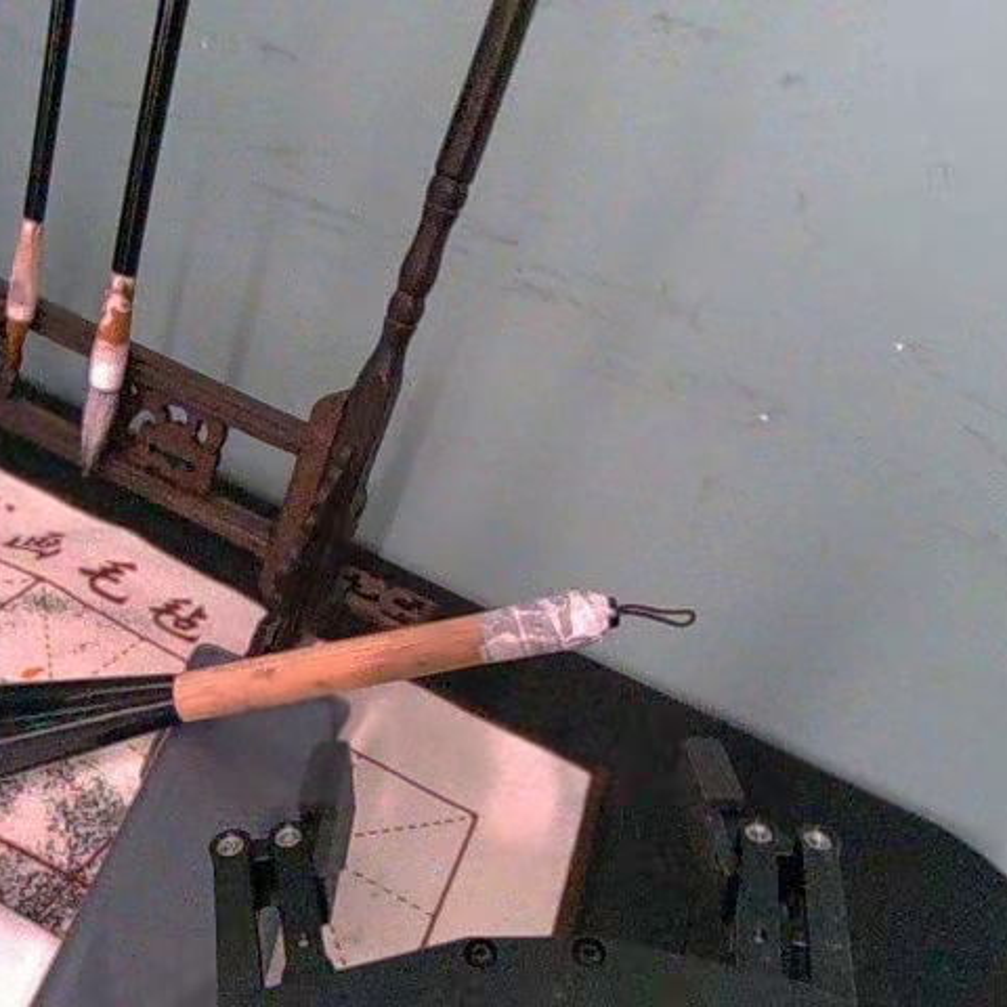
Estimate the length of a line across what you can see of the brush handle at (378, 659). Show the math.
True span ≈ 11.5 cm
Edges: (175, 701), (613, 612)
Span in the image = sqrt((613 - 175)^2 + (701 - 612)^2) = 447 px
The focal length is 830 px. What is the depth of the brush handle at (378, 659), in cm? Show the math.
Depth = focal length * true span / span in the image = 830 * 11.5 / 447 = 21.4 cm
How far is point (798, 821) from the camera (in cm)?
39.2
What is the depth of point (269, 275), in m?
0.43
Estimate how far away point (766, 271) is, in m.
0.36
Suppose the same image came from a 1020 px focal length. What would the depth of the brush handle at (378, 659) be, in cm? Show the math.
Depth = focal length * true span / span in the image = 1020 * 11.5 / 447 = 26.2 cm
